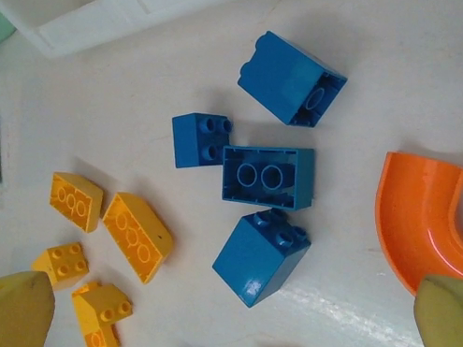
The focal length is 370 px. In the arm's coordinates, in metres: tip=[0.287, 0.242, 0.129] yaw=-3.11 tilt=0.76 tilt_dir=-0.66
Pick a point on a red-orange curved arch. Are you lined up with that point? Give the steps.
Red-orange curved arch: at (421, 237)
Where the gripper would land if lowered vertically: (367, 224)
Gap right in the image ≈ 0.027 m
Gap up in the image ≈ -0.001 m
Image right, in the arm's axes = (cos(yaw), sin(yaw)) = (cos(-3.11), sin(-3.11)) = (-1.000, -0.032)
Image up, in the arm's axes = (-sin(yaw), cos(yaw)) = (0.032, -1.000)
Move = gap right * image right + gap up * image up = 0.027 * (-1.000, -0.032) + (-0.001) * (0.032, -1.000) = (-0.027, 0.000) m
Target = tip + move = (0.287, 0.242) + (-0.027, 0.000) = (0.260, 0.242) m
Length of the move = sqrt((-0.027)^2 + 0.000^2) = 0.027 m
Lined up (within 0.02 m)? 0.027 >= 0.02, so no
